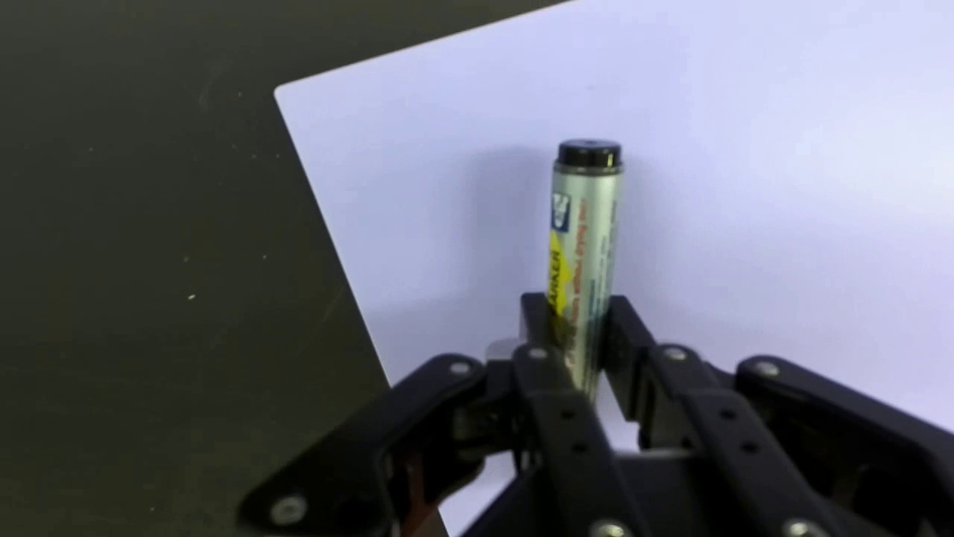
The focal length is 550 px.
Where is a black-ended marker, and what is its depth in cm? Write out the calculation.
Pixel: (585, 239)
Edges: (548, 265), (612, 271)
Apparent size = √((612 - 548)² + (271 - 265)²) = 64 px
True size ≈ 1.8 cm
Depth = focal length · true size / apparent size = 550 · 1.8 / 64 = 15.5 cm
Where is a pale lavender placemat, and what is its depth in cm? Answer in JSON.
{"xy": [753, 224], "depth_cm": 18.7}
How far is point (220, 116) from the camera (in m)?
0.159
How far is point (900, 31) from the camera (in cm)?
16.6
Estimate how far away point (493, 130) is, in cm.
16.7
